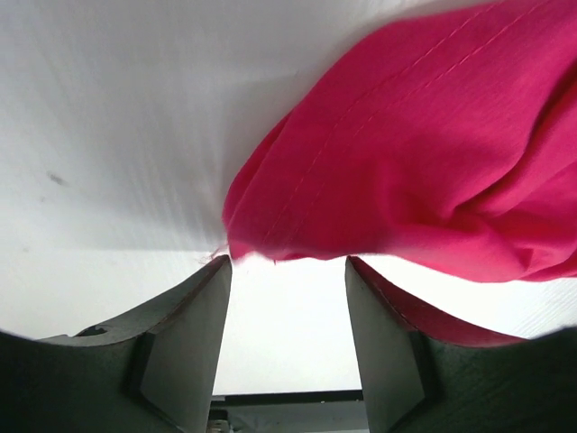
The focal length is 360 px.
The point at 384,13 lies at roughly 0.087 meters from the camera.
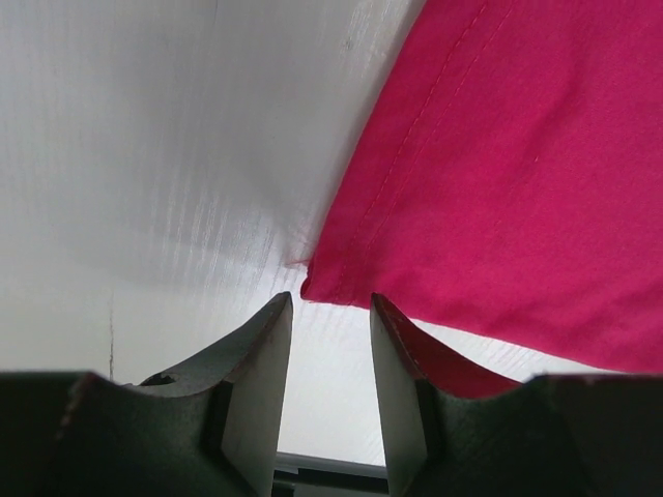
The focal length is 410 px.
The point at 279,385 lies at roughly 0.119 meters from the camera.
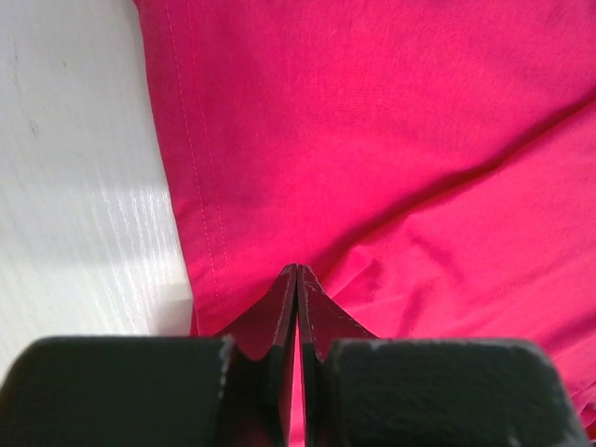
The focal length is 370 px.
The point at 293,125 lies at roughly 0.153 meters from the camera.
